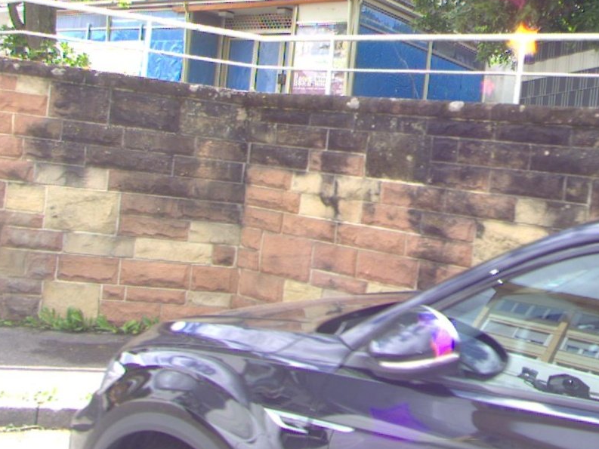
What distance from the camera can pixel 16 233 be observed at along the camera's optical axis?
19.4 feet

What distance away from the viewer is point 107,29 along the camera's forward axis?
2170 centimetres

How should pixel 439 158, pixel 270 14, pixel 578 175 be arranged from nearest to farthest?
pixel 578 175
pixel 439 158
pixel 270 14

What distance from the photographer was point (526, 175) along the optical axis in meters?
4.33

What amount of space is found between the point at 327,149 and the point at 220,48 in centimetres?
1219

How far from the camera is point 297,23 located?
14.4m

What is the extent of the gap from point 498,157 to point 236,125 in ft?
7.43

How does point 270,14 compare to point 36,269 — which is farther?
point 270,14

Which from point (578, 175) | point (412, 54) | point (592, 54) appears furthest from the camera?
point (412, 54)

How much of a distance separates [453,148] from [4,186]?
3.26 metres

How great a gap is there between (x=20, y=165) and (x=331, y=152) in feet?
7.37

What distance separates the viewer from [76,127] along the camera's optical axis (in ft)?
19.2

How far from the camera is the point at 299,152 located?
5.55 m

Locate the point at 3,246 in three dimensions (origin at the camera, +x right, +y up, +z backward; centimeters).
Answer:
(-205, -14, -591)

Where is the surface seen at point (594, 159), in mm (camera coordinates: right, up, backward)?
(1677, 357, -4020)

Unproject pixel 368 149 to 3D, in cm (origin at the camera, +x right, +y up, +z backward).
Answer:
(49, 50, -516)

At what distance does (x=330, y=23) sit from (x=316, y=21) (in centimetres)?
36

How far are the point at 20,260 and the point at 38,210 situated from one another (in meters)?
0.37

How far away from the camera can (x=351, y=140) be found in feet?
17.2

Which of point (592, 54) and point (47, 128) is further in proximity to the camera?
point (592, 54)

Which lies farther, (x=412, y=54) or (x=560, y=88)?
(x=412, y=54)

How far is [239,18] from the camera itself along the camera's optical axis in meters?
16.8

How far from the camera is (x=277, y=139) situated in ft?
18.8
